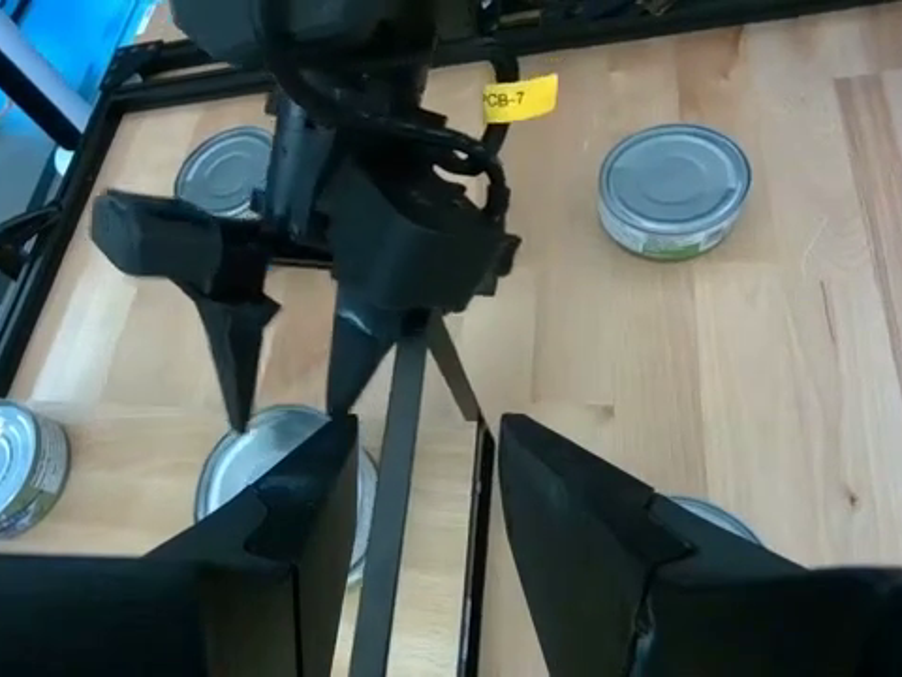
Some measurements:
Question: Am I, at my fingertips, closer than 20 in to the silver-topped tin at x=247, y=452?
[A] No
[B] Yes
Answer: [B]

